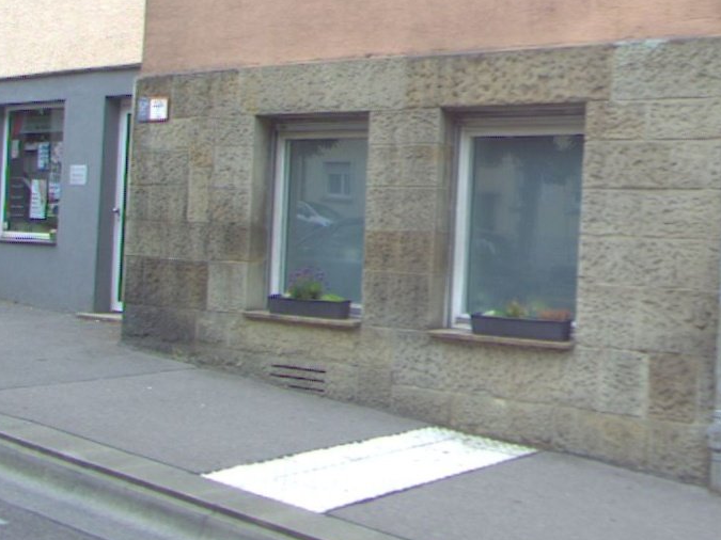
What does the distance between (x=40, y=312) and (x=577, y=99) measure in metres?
7.55

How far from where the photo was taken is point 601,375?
6.62 meters

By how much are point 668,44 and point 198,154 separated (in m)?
4.34

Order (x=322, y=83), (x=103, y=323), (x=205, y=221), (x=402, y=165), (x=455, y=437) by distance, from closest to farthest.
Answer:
(x=455, y=437), (x=402, y=165), (x=322, y=83), (x=205, y=221), (x=103, y=323)

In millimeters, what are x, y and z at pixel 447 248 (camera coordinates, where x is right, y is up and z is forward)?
(629, 151, 7667)

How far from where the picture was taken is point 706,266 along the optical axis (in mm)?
6170

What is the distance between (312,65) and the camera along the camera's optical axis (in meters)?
8.40

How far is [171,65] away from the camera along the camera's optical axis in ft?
31.7

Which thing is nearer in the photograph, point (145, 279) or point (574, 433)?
point (574, 433)

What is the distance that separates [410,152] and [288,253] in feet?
5.60

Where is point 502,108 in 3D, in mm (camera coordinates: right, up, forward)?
(988, 1081, 7304)

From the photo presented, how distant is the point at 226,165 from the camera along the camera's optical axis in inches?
356

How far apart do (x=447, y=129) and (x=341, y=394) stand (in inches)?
81.7

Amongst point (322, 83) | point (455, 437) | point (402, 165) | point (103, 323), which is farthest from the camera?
point (103, 323)

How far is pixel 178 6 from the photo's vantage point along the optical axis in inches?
379

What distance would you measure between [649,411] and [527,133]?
213 centimetres

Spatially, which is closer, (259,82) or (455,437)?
(455,437)

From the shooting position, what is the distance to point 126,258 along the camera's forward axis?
467 inches

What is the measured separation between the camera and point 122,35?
11.5m

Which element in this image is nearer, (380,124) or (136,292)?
(380,124)

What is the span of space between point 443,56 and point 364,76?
70cm

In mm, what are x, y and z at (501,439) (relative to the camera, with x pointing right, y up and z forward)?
(959, -1109, 7143)

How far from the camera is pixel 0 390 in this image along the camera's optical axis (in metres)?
8.11
